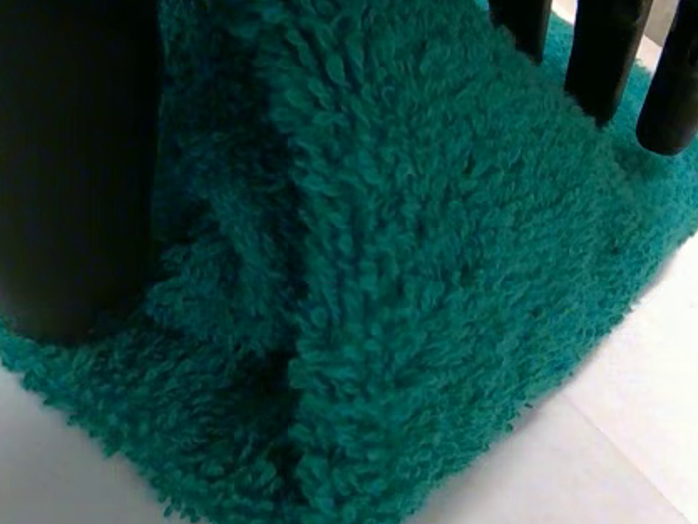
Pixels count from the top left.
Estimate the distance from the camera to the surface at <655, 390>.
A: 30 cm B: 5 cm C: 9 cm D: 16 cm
D

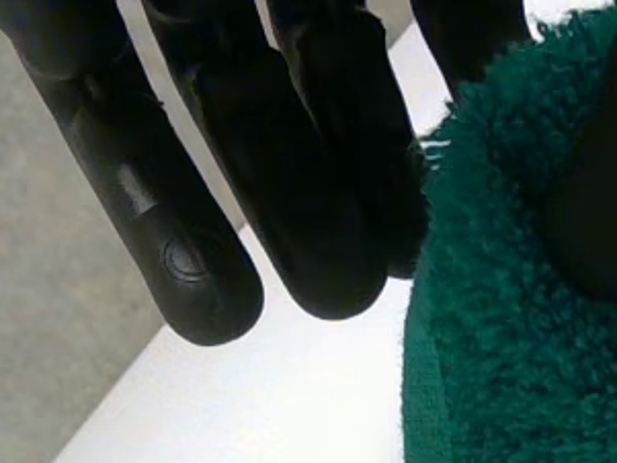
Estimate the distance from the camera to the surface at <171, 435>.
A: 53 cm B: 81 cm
A

